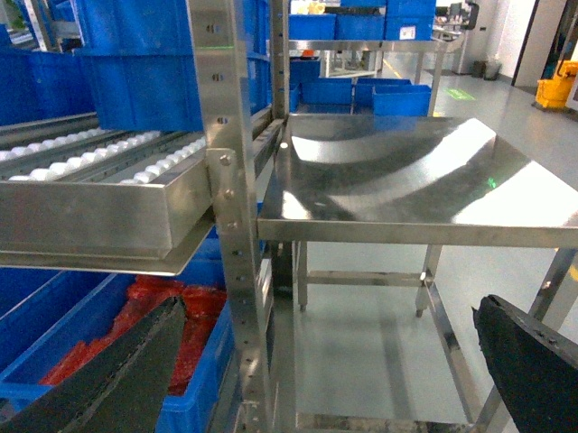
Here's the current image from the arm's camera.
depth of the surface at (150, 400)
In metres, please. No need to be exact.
Approximately 0.08 metres.
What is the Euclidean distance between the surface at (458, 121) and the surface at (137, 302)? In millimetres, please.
Approximately 1009 millimetres.
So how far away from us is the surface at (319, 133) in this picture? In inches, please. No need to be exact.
Approximately 37 inches.
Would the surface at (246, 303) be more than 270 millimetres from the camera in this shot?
Yes.
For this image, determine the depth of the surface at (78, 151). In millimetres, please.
Approximately 753 millimetres.
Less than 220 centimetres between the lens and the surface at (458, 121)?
Yes.
